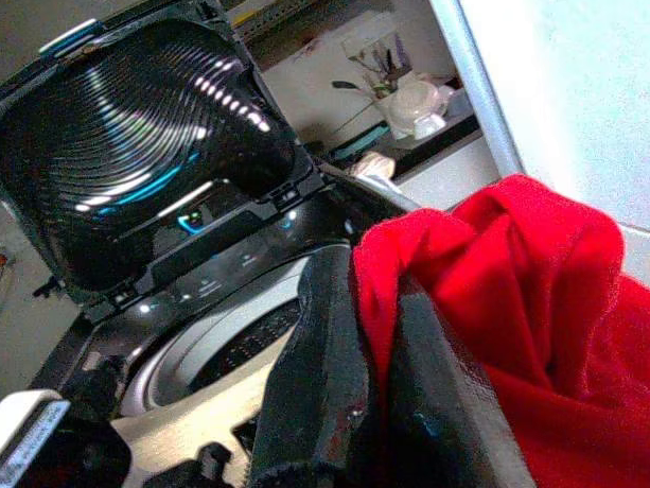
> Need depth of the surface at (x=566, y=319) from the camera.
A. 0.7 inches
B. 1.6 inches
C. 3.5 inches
C.
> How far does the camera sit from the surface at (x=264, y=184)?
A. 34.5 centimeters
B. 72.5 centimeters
B.
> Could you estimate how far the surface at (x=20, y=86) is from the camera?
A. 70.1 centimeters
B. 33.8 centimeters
A.
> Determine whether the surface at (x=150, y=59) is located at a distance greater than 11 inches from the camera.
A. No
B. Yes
B.
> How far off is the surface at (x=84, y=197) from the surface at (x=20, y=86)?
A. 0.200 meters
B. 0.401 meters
A.
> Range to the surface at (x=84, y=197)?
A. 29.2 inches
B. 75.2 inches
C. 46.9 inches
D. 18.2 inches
A.
